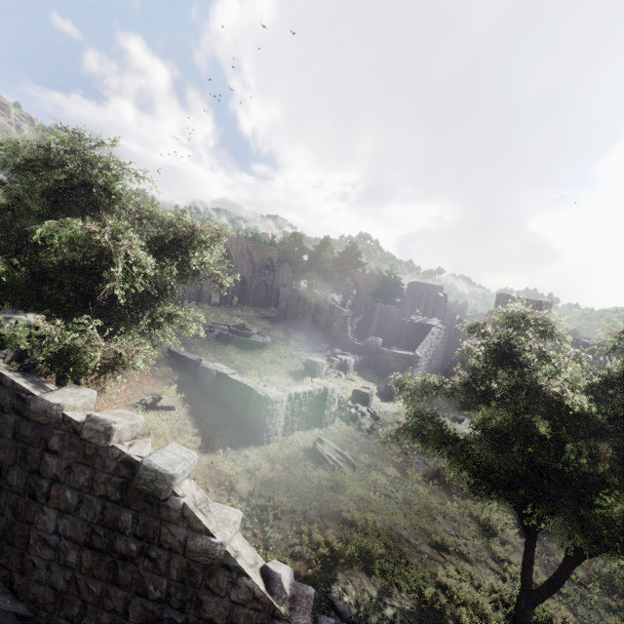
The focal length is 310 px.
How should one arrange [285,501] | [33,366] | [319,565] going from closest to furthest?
1. [33,366]
2. [319,565]
3. [285,501]

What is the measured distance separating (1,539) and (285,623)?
558 centimetres

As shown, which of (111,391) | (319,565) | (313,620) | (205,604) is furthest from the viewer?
(111,391)

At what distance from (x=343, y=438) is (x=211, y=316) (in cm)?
2225

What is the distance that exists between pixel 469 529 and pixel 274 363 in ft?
57.9

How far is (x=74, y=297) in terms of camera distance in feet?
29.5

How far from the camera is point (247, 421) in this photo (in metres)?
15.8

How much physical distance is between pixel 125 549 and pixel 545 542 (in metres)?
16.6

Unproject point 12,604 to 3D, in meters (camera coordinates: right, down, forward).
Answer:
(-5.56, 5.43, 5.79)

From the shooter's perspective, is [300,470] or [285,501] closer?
[285,501]

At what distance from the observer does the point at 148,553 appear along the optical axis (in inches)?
214

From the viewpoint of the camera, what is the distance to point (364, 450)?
17656mm

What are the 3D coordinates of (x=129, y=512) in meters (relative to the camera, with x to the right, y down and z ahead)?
(-3.22, 3.53, 5.50)

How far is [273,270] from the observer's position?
49.0m

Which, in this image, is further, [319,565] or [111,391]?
[111,391]

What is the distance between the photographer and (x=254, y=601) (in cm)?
518

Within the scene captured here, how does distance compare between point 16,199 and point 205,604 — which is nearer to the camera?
point 205,604

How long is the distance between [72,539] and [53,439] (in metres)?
1.84

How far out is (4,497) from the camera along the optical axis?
19.5 feet

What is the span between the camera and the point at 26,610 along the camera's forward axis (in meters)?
5.80

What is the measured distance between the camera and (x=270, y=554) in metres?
9.62

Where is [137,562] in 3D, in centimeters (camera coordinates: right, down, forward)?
(-305, 438, 546)

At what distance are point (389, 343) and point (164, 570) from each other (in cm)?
3987
